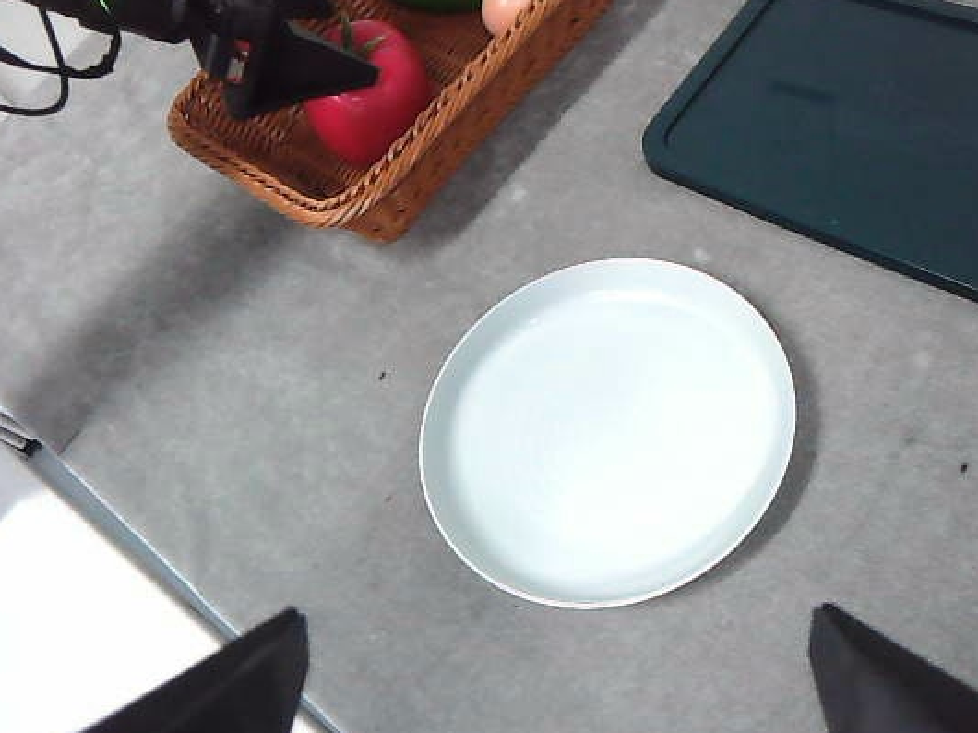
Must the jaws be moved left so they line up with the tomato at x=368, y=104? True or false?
true
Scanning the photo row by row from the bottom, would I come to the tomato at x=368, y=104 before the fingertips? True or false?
false
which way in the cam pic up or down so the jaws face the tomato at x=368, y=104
up
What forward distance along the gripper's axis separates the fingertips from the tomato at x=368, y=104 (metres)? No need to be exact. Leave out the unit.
0.41
